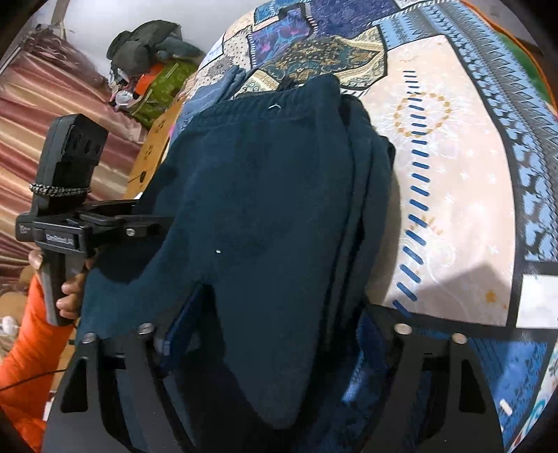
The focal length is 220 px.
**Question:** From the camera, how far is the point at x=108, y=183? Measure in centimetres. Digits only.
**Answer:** 130.9

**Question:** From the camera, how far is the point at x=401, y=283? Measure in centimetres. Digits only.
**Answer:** 8.9

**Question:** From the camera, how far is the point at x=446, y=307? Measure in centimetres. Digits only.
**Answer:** 6.9

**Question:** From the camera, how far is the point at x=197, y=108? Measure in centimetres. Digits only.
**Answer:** 39.5

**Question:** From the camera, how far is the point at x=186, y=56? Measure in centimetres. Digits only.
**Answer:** 112.7

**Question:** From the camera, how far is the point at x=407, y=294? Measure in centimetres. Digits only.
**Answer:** 8.5

